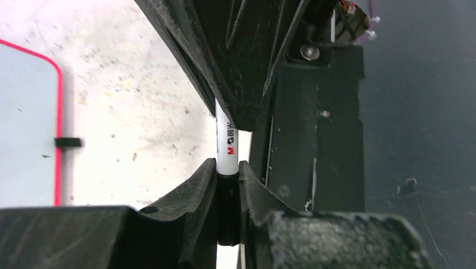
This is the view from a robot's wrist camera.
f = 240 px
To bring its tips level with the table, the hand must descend 7.2 inches.
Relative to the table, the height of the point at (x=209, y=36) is 10.4 inches.
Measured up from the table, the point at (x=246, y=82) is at 9.7 inches.
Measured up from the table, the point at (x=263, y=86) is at 9.6 inches.
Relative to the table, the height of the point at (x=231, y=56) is 10.1 inches.
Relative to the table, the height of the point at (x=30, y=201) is 1.8 inches.
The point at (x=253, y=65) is 9.8 inches above the table.
